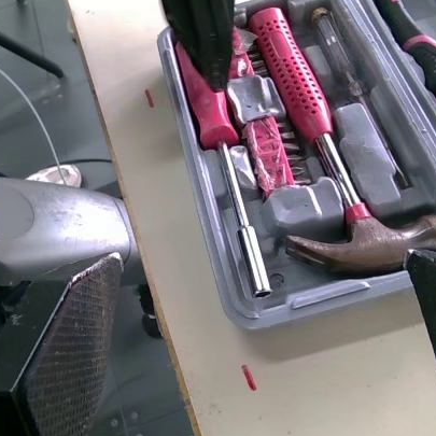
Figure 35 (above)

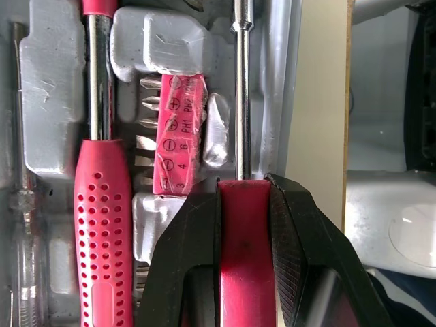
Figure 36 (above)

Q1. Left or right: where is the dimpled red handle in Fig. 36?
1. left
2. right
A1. 1.

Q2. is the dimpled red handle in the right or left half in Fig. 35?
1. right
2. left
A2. 1.

